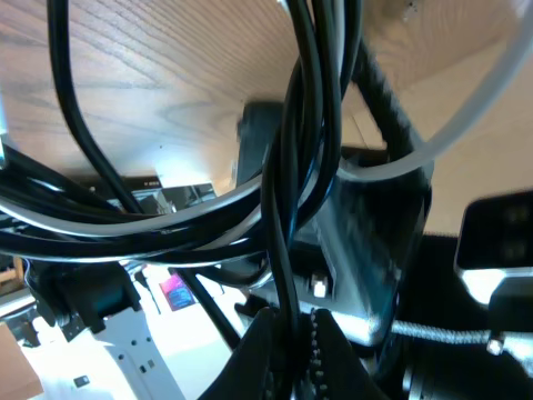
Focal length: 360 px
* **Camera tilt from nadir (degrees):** 88°
